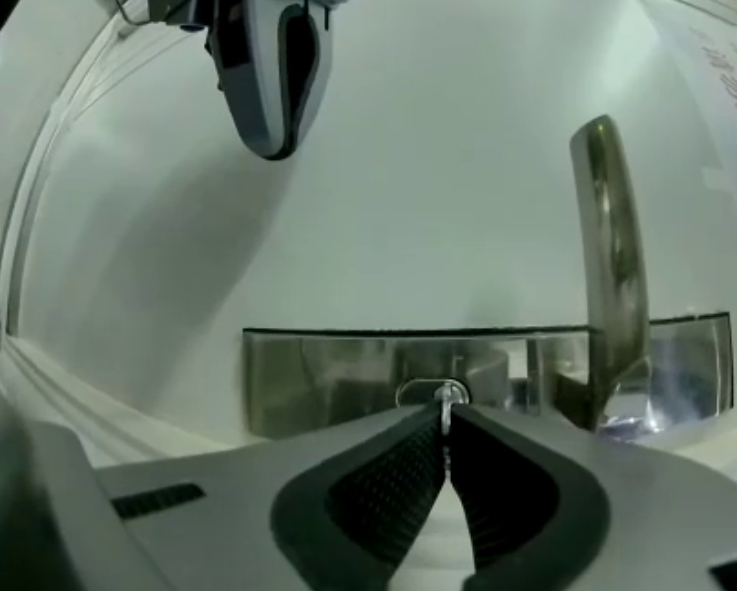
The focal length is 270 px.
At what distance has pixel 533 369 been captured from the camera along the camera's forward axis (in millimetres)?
122

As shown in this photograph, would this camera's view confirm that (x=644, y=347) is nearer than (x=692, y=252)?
Yes

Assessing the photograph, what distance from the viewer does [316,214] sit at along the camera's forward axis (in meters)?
0.187

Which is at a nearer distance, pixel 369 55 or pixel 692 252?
pixel 692 252

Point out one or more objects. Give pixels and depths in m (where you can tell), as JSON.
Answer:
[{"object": "handle", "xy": [608, 245], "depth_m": 0.071}, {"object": "small metal key", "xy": [446, 402]}, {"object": "lock plate", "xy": [320, 373], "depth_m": 0.161}]

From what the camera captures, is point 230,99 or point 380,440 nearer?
point 380,440

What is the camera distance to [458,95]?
0.540 ft

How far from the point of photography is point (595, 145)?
7.4cm

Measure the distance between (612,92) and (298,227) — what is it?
26.1 cm

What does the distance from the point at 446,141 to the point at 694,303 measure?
20.2 centimetres

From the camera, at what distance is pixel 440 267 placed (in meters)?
0.156

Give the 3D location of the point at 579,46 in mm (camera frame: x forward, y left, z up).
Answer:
(133, -162, 214)

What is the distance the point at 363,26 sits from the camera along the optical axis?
19.8 cm

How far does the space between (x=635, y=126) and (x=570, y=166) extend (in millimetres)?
75

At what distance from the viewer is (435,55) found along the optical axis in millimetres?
172

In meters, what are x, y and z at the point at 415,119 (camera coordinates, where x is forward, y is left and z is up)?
(0.173, -0.027, 0.125)

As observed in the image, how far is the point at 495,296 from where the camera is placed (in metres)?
0.143

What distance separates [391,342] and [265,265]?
0.342 feet
